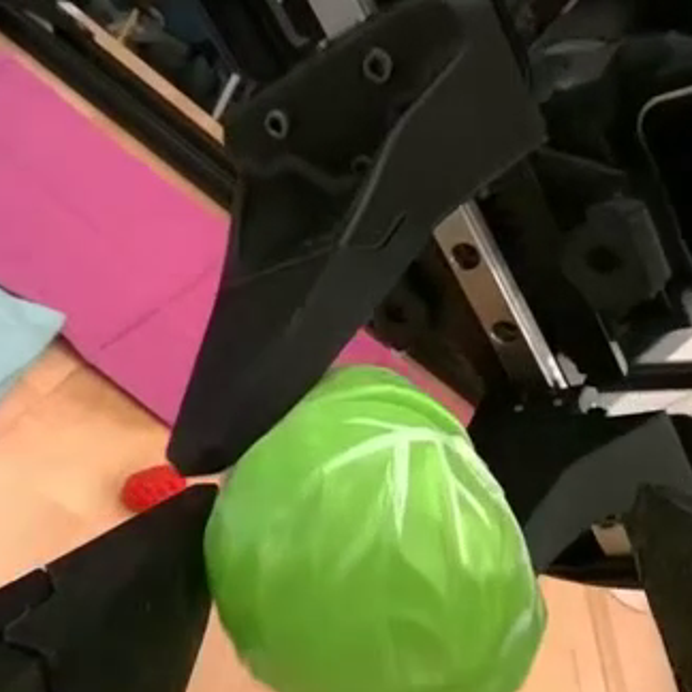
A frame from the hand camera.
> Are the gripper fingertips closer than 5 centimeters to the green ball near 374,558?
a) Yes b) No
a
